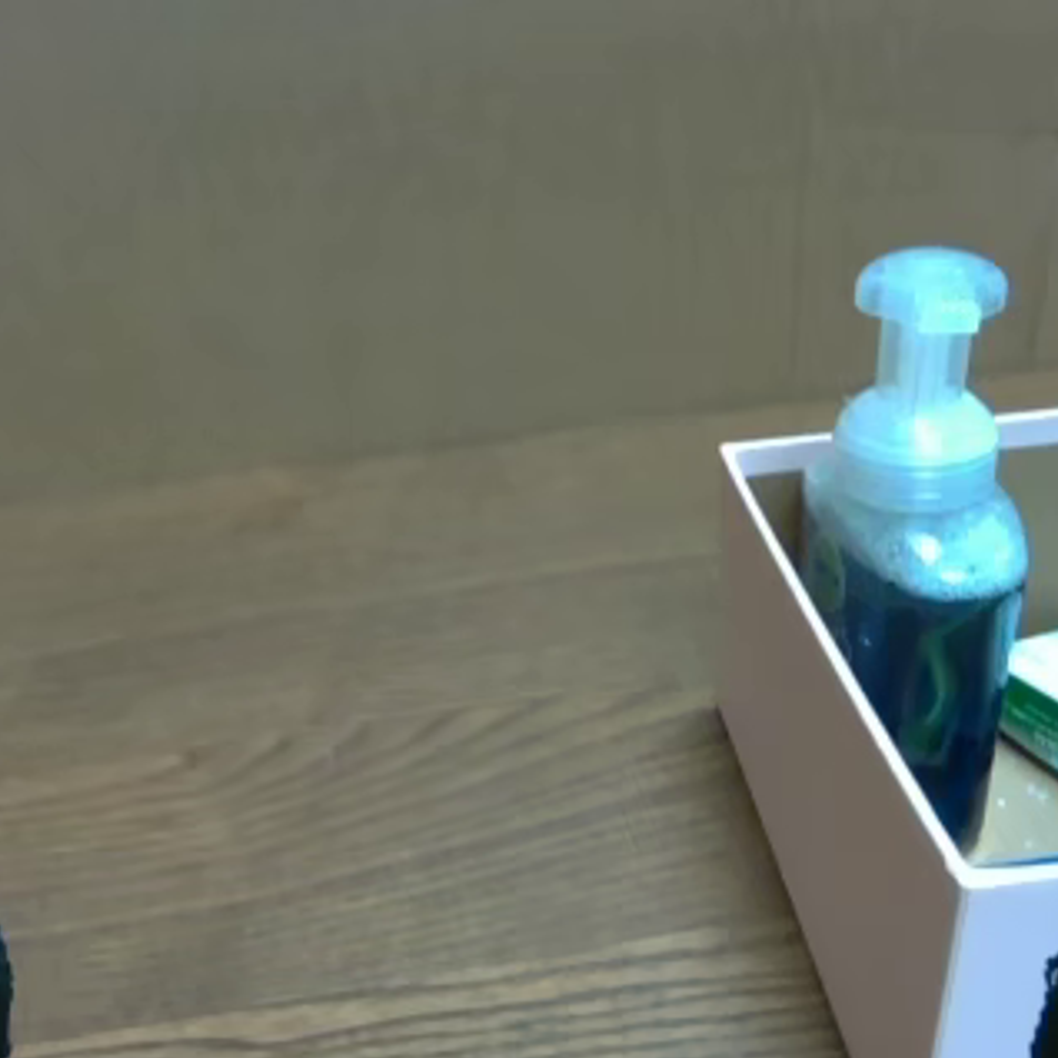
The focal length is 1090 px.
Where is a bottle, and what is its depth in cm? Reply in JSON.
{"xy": [909, 517], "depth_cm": 27.9}
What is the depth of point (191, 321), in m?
0.568
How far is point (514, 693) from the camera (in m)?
0.412
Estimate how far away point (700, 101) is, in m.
0.536
